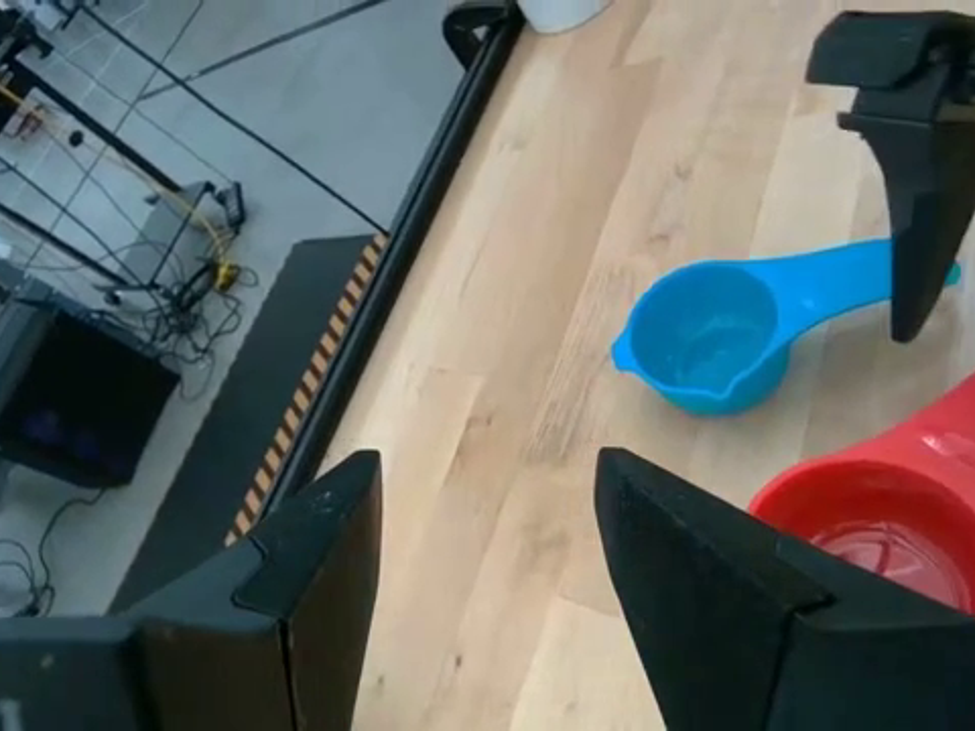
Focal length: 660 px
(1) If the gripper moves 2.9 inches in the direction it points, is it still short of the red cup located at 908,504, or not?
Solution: yes
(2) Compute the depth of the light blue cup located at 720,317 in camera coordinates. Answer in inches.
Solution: 13 inches
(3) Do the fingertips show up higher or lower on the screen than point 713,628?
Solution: higher
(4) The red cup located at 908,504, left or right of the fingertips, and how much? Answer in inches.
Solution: 6 inches right
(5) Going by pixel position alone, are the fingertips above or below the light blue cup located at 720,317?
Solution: below
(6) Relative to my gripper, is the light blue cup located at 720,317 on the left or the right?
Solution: right
